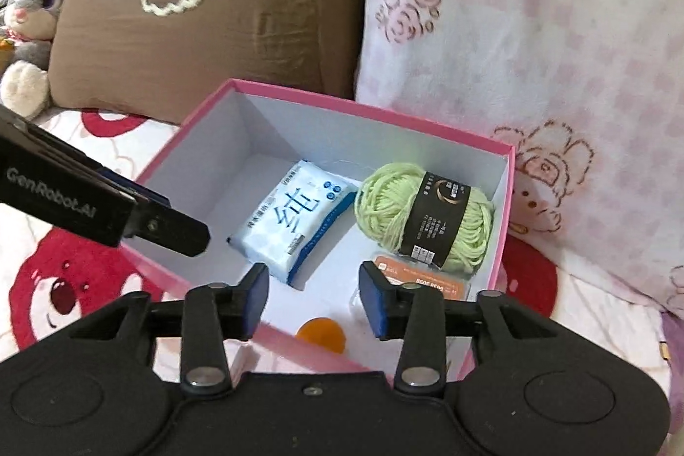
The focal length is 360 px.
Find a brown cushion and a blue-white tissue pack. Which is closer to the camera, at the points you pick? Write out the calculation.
Brown cushion: at (279, 14), depth ≈ 30.9 cm
Blue-white tissue pack: at (297, 213), depth ≈ 34.7 cm
Depths: 30.9 < 34.7
Closer to the camera: brown cushion
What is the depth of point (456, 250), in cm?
27.3
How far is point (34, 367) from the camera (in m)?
0.05
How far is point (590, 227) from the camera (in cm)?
25.8
